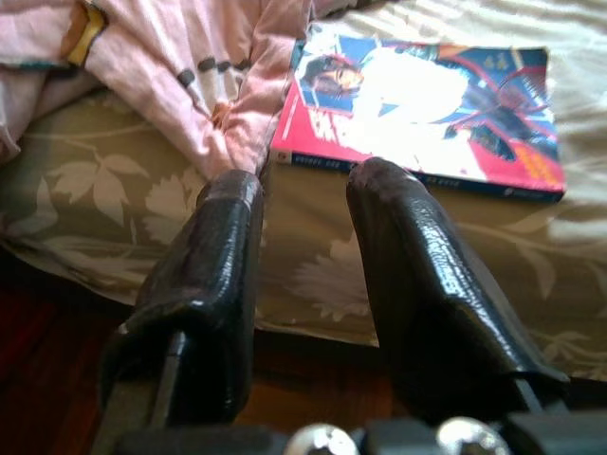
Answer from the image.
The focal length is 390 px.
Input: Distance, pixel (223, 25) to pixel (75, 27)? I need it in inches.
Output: ~5 in
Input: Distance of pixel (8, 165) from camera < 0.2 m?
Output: no
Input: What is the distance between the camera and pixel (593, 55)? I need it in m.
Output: ~0.35 m
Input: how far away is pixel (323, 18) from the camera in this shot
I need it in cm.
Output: ~39 cm
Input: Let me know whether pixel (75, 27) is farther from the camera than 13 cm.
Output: yes
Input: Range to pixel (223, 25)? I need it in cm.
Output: ~33 cm
